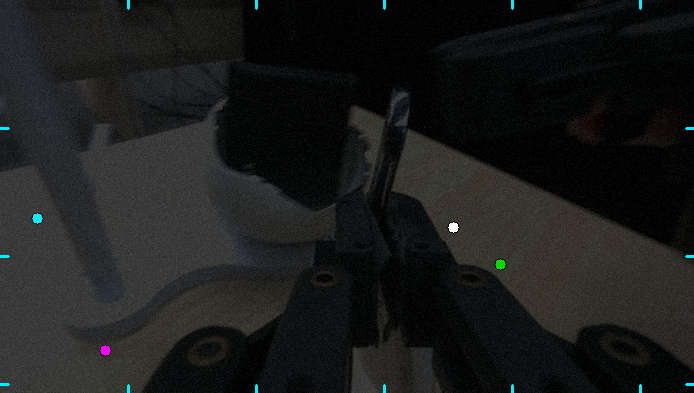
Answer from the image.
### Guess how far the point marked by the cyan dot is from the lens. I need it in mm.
About 296 mm.

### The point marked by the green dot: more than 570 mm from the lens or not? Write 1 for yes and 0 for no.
0

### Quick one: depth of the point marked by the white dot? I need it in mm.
Approximately 360 mm.

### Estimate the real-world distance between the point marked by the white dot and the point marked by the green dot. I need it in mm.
Somewhere around 57 mm.

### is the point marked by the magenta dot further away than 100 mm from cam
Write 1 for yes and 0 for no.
1

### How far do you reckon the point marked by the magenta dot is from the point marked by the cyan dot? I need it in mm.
Around 159 mm, point to point.

